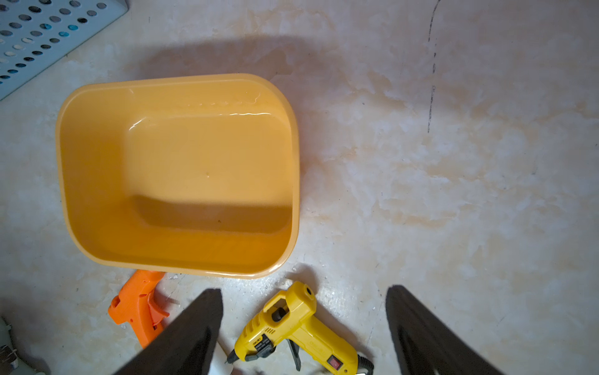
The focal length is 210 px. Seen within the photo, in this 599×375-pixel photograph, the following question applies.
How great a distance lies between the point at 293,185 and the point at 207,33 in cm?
20.5

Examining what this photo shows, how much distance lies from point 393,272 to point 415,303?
17.2cm

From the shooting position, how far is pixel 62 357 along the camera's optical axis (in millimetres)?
329

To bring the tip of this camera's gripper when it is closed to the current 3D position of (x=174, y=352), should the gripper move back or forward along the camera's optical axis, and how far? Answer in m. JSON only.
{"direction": "back", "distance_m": 0.031}

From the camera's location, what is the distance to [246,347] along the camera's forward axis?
238mm

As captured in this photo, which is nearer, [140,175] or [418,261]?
[418,261]

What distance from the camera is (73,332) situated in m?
0.32

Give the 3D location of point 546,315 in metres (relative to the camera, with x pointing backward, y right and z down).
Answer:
(-0.211, 0.248, 0.123)

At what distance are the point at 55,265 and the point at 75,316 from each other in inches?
3.10

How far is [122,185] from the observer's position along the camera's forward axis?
0.875 feet

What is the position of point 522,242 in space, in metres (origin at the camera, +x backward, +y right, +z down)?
(-0.209, 0.222, 0.053)

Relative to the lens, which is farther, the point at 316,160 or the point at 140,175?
the point at 140,175

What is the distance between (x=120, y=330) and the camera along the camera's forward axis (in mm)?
306

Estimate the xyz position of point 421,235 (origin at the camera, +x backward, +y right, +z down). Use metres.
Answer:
(-0.224, 0.130, 0.050)

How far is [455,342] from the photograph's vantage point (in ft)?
0.20

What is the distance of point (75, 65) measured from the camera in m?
0.28

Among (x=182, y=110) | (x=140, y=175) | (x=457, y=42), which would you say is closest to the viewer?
(x=457, y=42)

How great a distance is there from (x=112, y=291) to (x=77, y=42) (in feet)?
1.01

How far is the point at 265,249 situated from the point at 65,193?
0.21 metres

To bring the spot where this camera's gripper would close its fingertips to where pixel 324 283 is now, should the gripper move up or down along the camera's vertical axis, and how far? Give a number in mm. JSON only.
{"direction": "down", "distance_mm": 58}

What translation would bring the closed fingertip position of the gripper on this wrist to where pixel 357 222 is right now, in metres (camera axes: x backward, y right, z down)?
(-0.140, 0.064, -0.012)

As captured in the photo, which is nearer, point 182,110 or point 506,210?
point 506,210

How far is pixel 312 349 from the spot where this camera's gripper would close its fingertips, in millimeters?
183

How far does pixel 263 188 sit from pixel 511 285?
10.91 inches

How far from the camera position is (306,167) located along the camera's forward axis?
0.24 metres

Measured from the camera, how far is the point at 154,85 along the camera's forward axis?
0.19 metres

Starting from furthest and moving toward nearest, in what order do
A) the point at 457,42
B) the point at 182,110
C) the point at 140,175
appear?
the point at 140,175, the point at 182,110, the point at 457,42
